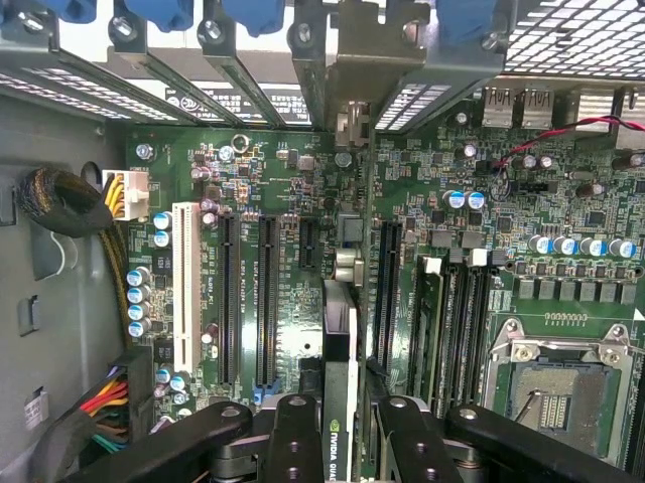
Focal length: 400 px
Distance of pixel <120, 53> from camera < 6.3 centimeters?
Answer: no
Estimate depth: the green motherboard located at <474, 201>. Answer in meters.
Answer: 0.192 meters
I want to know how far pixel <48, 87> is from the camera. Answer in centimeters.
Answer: 12.5 centimeters
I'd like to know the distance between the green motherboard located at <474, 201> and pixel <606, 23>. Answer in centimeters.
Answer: 9.5 centimeters
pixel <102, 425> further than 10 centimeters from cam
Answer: yes
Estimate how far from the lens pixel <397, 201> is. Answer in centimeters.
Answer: 20.2 centimeters
